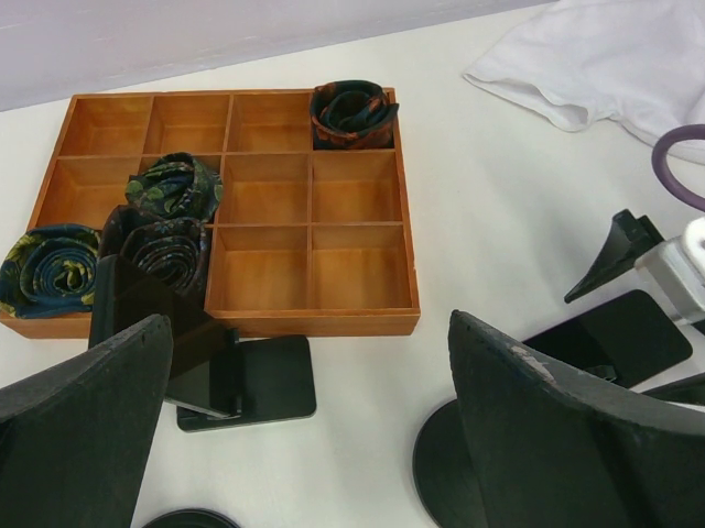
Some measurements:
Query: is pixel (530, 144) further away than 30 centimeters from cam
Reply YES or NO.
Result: YES
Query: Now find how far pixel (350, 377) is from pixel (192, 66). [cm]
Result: approx 43.4 centimeters
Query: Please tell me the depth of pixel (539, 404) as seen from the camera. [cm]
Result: It's about 9.1 centimeters away.
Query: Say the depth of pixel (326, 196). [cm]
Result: It's about 49.0 centimeters away.
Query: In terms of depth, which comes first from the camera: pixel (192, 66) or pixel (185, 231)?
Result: Pixel (185, 231), it seems.
